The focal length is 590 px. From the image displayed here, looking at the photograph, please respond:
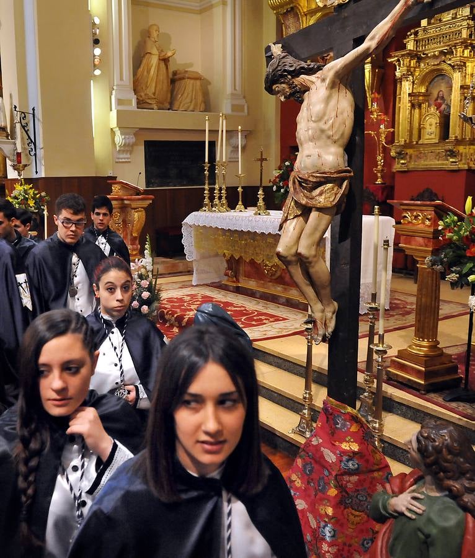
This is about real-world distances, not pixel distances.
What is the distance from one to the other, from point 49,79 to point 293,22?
4.33m

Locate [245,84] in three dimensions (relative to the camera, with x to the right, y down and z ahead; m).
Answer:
(0.16, -3.81, 11.44)

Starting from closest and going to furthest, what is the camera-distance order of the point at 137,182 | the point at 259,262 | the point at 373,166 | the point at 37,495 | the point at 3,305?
1. the point at 37,495
2. the point at 3,305
3. the point at 259,262
4. the point at 373,166
5. the point at 137,182

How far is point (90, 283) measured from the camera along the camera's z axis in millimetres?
3996

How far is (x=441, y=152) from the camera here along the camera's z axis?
8.08m

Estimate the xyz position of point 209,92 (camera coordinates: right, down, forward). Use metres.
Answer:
(-0.55, -3.73, 11.71)

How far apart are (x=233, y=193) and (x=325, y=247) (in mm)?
6016

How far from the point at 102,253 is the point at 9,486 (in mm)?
2642

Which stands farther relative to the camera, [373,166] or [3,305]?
[373,166]

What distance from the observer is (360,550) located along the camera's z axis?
2.76m

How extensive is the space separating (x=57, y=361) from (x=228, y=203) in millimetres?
10385

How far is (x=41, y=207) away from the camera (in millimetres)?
7801

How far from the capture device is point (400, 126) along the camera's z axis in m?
8.52

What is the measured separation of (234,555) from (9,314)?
3010 millimetres

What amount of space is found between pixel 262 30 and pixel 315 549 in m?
10.6

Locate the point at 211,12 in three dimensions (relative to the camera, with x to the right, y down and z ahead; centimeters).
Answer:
(-51, -514, 1130)

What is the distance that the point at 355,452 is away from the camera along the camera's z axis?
283cm

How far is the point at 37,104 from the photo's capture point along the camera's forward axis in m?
9.67

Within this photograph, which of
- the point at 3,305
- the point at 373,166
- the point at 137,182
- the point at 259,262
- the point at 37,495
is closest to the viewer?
the point at 37,495

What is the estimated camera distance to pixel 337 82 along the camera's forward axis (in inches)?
121

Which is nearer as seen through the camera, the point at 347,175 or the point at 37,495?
the point at 37,495

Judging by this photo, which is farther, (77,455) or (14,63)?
(14,63)

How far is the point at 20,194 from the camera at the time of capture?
7559mm
